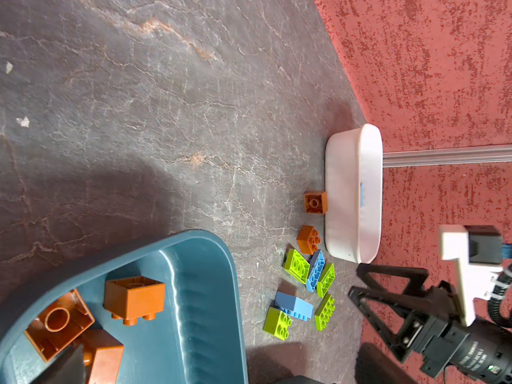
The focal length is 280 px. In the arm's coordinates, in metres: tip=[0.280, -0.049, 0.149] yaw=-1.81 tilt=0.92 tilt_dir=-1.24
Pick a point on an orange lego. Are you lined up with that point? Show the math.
Orange lego: pixel (134, 297)
Spot straight below the gripper: (78, 289)
Error right in the picture ≈ 0.034 m
Error up in the picture ≈ -0.011 m
Picture right, in the arm's axes = (cos(yaw), sin(yaw)) = (cos(-1.81), sin(-1.81)) = (-0.237, -0.972)
Picture up, in the arm's axes = (-sin(yaw), cos(yaw)) = (0.972, -0.237)
Move = error right · picture right + error up · picture up = 0.034 · (-0.237, -0.972) + (-0.011) · (0.972, -0.237) = (-0.019, -0.030) m
Target = tip + move = (0.280, -0.049) + (-0.019, -0.030) = (0.261, -0.079) m
Length of the move = √((-0.019)² + (-0.030)²) = 0.036 m
Lined up (within 0.02 m)? 0.036 ≥ 0.02, so no
